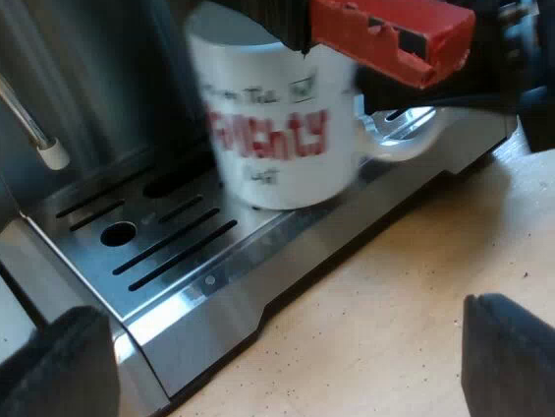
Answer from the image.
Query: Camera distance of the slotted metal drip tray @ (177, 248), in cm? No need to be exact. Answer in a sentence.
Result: Seen from the camera, the slotted metal drip tray @ (177, 248) lies at a depth of 31 centimeters.
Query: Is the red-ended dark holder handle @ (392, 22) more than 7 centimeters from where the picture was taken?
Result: Yes
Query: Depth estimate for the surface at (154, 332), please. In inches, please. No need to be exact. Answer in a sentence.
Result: The camera sees the surface at (154, 332) at a depth of 11 inches.
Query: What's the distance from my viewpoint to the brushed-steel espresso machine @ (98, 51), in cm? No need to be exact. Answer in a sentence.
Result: In this image, the depth of the brushed-steel espresso machine @ (98, 51) is roughly 33 centimeters.
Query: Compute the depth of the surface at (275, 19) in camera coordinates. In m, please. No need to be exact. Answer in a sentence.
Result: The range from the camera to the surface at (275, 19) is 0.19 meters.
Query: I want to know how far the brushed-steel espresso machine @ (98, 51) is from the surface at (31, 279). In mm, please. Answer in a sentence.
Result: Measured in 3D, the distance from the brushed-steel espresso machine @ (98, 51) to the surface at (31, 279) is 128 millimeters.
